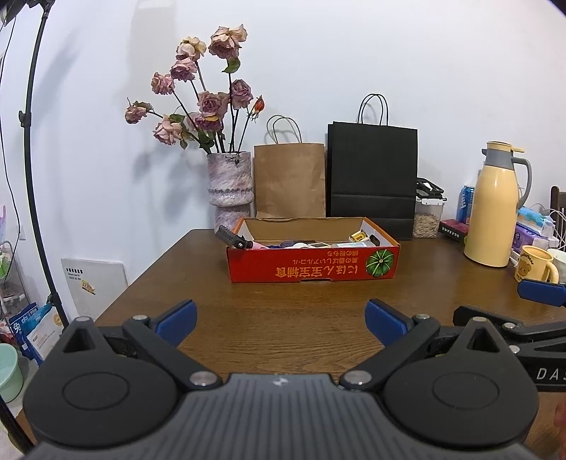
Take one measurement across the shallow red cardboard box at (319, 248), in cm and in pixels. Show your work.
Physical size ≈ 31.9 cm
Endpoints: (226, 250), (399, 248)
Apparent size = √((399 − 226)² + (250 − 248)²) = 173 px
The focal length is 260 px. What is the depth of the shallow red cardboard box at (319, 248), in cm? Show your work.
Distance = focal length × physical size / apparent size = 260 × 31.9 / 173 = 47.9 cm
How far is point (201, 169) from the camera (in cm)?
79.5
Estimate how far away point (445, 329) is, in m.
0.083
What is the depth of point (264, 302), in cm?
42.0
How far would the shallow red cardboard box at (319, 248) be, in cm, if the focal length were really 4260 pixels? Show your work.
Distance = focal length × physical size / apparent size = 4260 × 31.9 / 173 = 785.5 cm
